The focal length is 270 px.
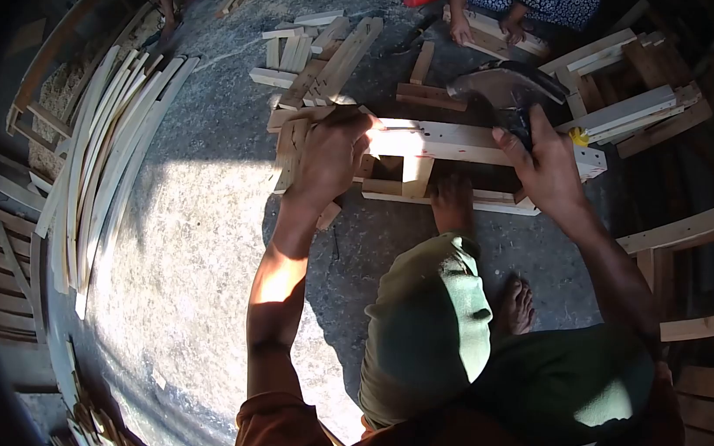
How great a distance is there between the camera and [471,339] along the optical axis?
0.159m

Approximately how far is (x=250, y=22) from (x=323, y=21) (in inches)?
18.46

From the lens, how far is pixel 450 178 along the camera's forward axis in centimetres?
56.5

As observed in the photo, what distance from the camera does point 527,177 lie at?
0.225 metres

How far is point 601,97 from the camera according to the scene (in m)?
0.529

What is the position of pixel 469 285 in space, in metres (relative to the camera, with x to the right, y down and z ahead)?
(0.086, 0.050, 0.191)

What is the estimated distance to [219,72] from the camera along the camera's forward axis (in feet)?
2.960

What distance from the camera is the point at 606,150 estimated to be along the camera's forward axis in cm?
58.9

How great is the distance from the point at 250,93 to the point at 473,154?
2.646 ft

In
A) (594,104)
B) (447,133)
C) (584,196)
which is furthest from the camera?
(594,104)

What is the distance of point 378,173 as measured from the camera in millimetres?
638

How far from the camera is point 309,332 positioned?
59.6 cm

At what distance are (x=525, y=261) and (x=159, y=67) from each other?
1.830 m

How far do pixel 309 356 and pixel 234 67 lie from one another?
1.076m

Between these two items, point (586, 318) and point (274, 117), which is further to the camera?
point (274, 117)

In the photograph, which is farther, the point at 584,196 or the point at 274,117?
the point at 274,117

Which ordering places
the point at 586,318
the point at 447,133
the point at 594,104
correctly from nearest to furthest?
1. the point at 447,133
2. the point at 586,318
3. the point at 594,104

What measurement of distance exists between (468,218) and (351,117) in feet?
1.164

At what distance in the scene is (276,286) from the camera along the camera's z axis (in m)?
0.317

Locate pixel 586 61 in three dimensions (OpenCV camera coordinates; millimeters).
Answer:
(728, -521, 500)

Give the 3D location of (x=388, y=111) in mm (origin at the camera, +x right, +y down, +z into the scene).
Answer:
(83, -312, 700)

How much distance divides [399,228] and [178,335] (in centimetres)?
74.8
